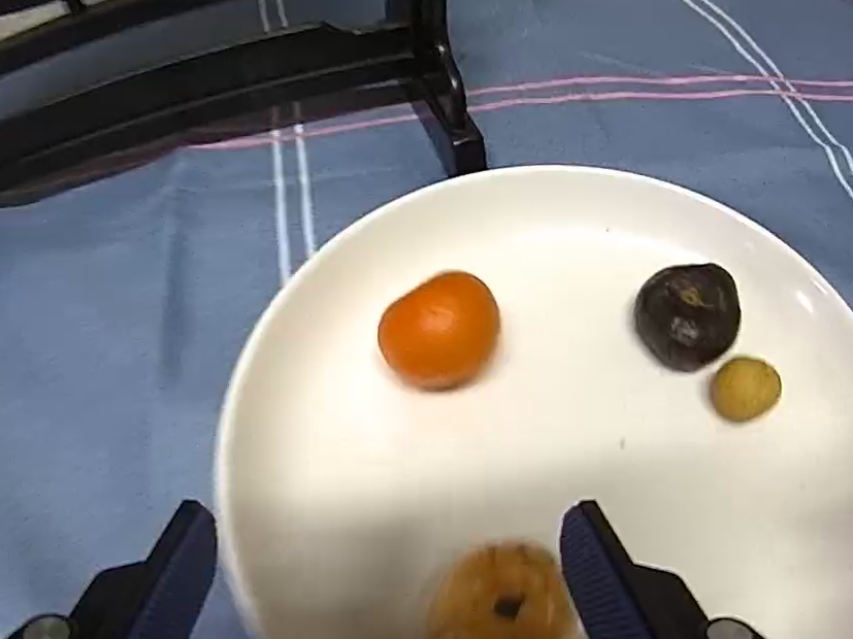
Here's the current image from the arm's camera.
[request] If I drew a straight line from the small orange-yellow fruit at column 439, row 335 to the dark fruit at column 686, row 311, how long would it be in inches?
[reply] Roughly 3.9 inches.
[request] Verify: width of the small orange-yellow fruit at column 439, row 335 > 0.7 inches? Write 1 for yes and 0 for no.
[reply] 1
